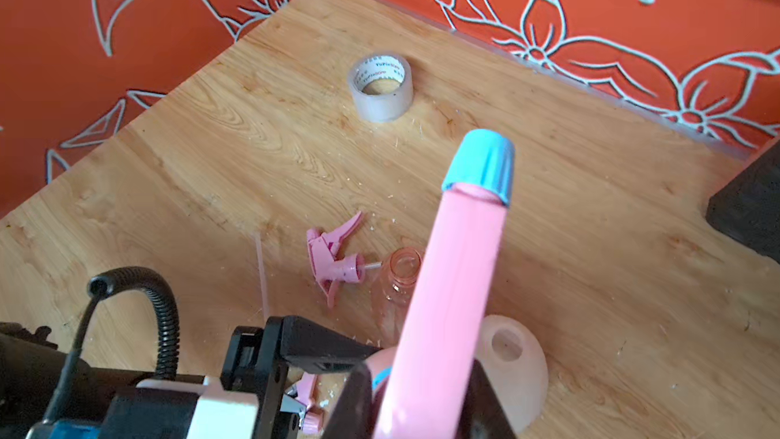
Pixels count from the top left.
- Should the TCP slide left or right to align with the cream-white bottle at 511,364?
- Right
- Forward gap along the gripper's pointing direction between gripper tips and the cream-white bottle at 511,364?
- 11.6 cm
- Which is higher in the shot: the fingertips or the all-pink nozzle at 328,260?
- The all-pink nozzle at 328,260
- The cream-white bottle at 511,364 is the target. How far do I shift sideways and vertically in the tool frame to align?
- Right by 6.2 cm, down by 14.5 cm
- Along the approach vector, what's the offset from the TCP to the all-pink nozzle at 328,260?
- 29.0 cm
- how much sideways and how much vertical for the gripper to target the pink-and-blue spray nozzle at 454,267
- Right by 0.7 cm, up by 3.4 cm
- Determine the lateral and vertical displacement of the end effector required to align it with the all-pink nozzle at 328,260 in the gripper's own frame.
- Left by 10.7 cm, down by 20.7 cm
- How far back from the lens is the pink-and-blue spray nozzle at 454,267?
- 8.0 cm
